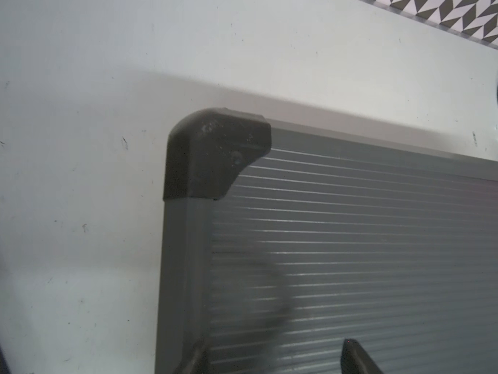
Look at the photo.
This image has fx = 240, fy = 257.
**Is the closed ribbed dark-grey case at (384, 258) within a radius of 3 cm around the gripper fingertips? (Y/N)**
N

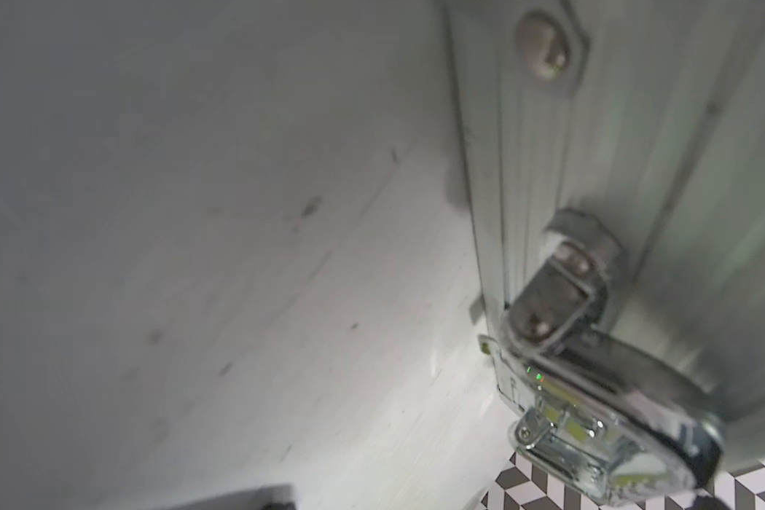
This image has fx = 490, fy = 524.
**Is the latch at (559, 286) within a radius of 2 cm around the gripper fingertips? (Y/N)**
N

